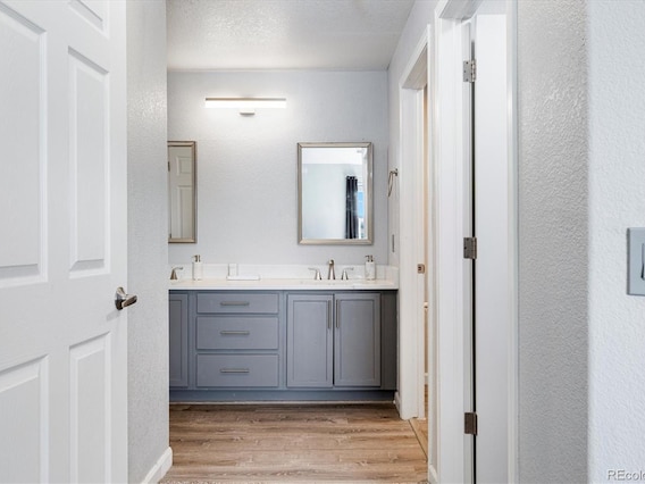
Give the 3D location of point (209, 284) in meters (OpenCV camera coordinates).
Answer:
(-0.81, 0.30, 3.38)

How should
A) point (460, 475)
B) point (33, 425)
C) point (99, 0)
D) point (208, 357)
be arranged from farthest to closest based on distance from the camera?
point (208, 357), point (460, 475), point (99, 0), point (33, 425)

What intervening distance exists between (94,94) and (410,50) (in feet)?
6.61

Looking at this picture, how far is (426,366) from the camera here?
3760 millimetres

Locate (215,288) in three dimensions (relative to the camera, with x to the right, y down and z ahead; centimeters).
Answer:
(-74, 32, 327)

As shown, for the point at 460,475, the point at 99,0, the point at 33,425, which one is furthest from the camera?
the point at 460,475

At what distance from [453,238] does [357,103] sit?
210 centimetres

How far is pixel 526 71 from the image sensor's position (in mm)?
1169

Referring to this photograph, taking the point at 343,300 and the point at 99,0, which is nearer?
the point at 99,0

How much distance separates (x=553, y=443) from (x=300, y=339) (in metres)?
2.39

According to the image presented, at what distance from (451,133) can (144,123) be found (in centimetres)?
134

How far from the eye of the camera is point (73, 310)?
1.19m

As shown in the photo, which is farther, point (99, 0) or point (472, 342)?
point (472, 342)

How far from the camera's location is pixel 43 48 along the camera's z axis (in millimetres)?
1086

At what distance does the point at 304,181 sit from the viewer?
3792 mm

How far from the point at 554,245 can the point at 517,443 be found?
1.80 ft

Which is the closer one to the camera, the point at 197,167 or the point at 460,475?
the point at 460,475

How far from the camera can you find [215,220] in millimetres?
3820

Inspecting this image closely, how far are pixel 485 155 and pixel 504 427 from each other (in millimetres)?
1148

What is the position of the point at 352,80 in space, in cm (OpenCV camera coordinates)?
(24, -130, 382)

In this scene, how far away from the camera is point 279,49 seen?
3.37 metres

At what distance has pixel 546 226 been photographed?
107 centimetres

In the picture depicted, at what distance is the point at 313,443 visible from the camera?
268 cm
